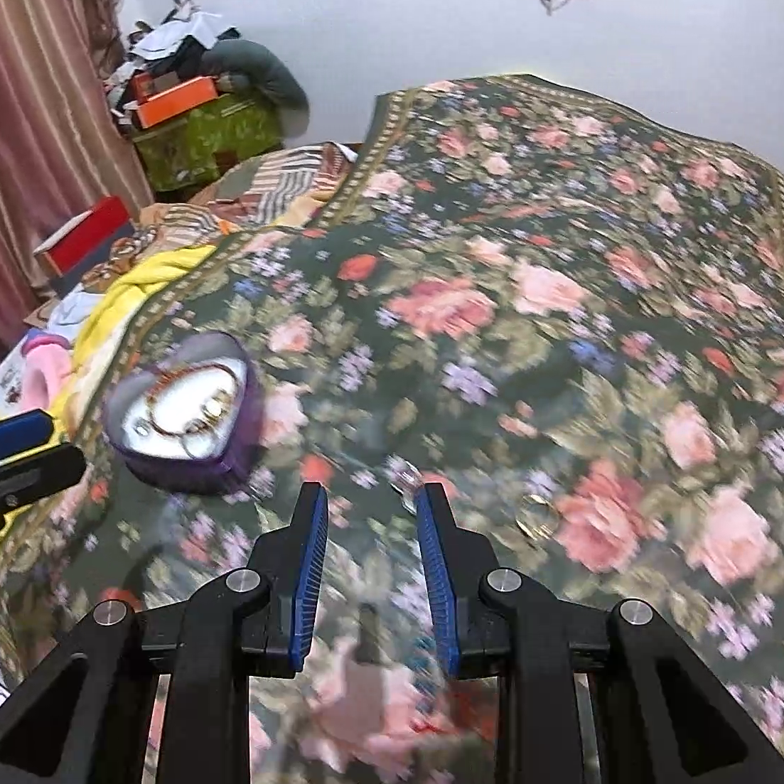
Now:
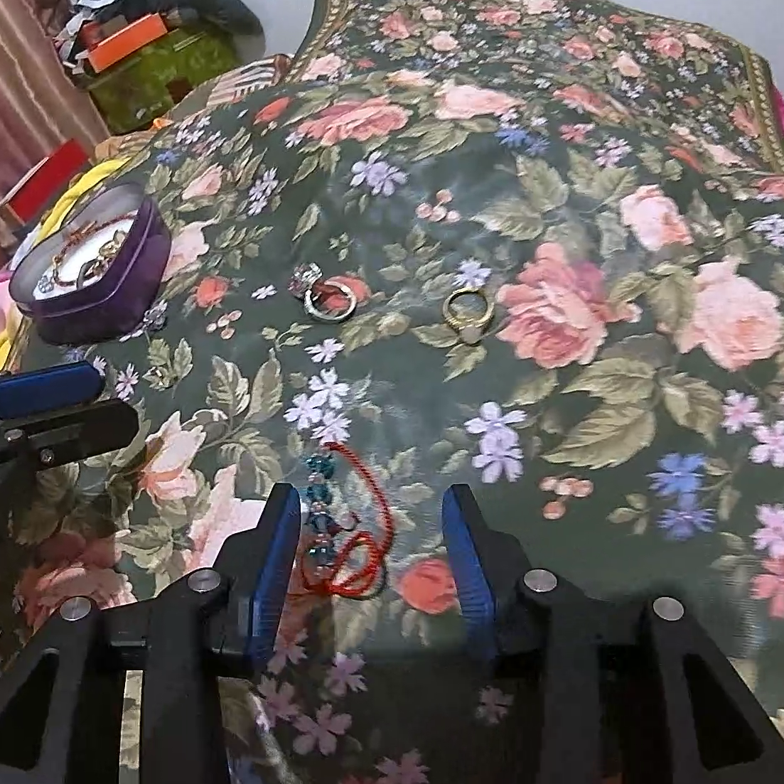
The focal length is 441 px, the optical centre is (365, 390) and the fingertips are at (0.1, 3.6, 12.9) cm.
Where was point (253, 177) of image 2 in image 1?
[346, 348]
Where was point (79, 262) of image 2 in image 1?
[180, 414]
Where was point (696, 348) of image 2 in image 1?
[700, 565]
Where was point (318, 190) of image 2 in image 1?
[414, 385]
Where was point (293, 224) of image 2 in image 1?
[387, 412]
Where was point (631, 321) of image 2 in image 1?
[657, 538]
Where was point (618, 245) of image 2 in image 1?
[656, 463]
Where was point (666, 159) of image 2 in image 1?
[705, 373]
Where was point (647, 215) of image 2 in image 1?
[684, 436]
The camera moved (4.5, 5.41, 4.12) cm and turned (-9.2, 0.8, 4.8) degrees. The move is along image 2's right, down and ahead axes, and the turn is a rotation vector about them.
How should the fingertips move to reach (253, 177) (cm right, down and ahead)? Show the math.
Same point in image 1: (346, 348)
Lens distortion: too large to triangulate
Estimated depth ~ 23.0 cm
Right of the camera ~ -6.5 cm
Down from the camera ~ -12.4 cm
From the fingertips = (right, down, depth) - fingertips = (-6.5, -12.4, 23.0) - (0.1, 3.6, 12.9) = (-6.6, -16.0, 10.1) cm
Between the fingers? no
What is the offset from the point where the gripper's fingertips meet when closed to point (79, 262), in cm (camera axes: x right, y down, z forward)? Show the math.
Same point in image 1: (180, 414)
Lens distortion: too large to triangulate
Estimated depth ~ 19.9 cm
Right of the camera ~ -15.8 cm
Down from the camera ~ -7.1 cm
From the fingertips = (right, down, depth) - fingertips = (-15.8, -7.1, 19.9) - (0.1, 3.6, 12.9) = (-15.9, -10.7, 7.0) cm
Between the fingers? no
